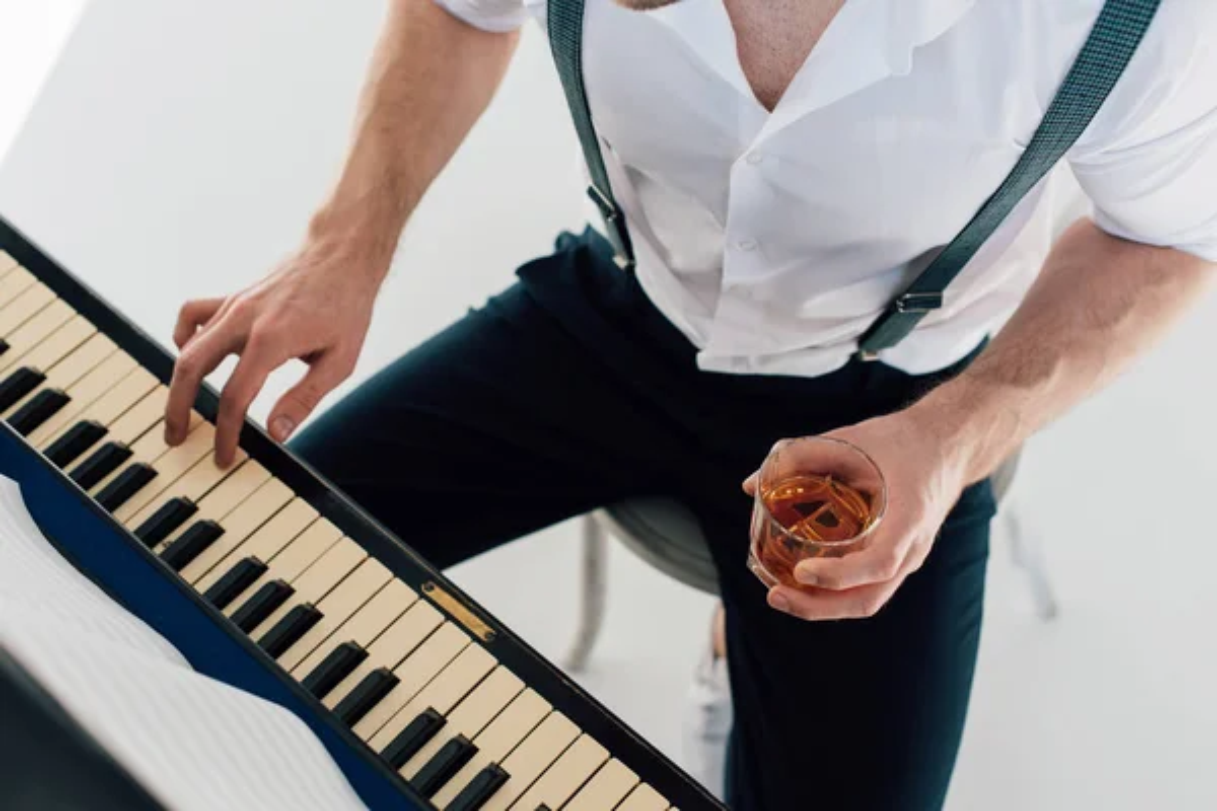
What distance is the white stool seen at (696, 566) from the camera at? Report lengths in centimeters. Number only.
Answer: 193.0
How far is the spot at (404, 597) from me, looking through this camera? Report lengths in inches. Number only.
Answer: 63.8
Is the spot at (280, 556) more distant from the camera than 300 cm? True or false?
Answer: false
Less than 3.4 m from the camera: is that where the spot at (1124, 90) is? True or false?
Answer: true
